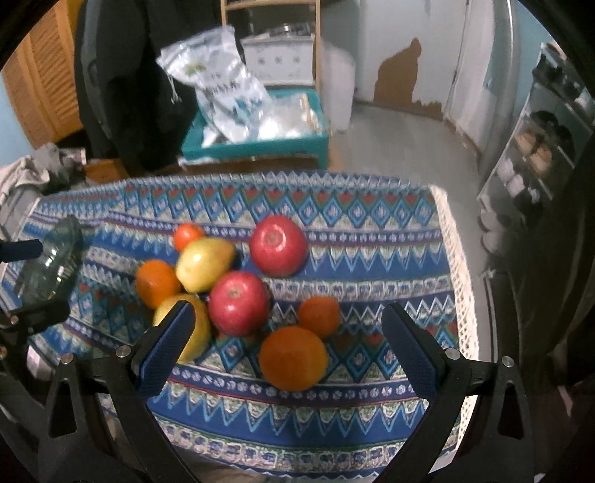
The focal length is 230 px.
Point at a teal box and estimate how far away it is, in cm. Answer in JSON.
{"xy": [311, 145], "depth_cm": 48.3}
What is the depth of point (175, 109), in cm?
53.1
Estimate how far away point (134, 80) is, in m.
0.407
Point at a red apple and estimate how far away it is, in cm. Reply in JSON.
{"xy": [277, 242], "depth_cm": 25.6}
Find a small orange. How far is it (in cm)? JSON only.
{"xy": [156, 282], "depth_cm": 23.3}
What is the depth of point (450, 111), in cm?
116.6
